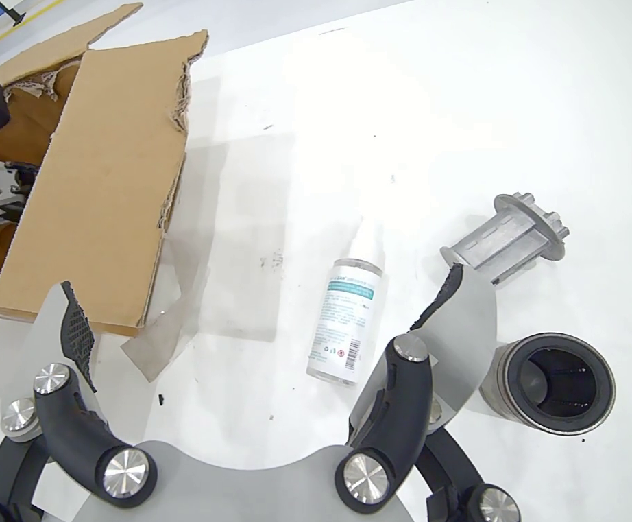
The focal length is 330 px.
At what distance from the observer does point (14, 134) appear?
1.144 feet

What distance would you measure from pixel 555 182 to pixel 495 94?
0.335 ft

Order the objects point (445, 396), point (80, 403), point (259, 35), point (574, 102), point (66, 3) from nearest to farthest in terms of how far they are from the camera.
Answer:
point (80, 403) < point (445, 396) < point (574, 102) < point (259, 35) < point (66, 3)

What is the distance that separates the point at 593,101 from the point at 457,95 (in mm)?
111

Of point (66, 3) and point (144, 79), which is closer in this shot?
point (144, 79)

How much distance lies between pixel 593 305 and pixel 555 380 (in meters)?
0.065

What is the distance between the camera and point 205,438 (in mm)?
283

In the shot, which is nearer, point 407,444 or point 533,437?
point 407,444

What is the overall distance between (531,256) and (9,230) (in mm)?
637

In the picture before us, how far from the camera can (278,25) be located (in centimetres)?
141.8

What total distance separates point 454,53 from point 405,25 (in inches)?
2.91

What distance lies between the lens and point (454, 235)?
0.290 metres

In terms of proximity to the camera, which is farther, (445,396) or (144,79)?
(144,79)

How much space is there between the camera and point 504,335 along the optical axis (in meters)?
0.259

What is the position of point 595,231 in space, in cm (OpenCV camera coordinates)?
(20.8, -2.2, 26.5)

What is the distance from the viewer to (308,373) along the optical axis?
0.254 m

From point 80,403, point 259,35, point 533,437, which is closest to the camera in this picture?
point 80,403

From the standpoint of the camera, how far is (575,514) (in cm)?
21.7

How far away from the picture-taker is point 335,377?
9.66 inches

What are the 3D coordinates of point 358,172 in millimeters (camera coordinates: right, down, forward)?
(38, -86, 332)

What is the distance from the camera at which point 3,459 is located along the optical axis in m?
0.063

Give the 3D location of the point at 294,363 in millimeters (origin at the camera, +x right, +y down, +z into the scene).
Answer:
(-22, 90, 288)

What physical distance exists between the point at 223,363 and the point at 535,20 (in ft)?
1.502
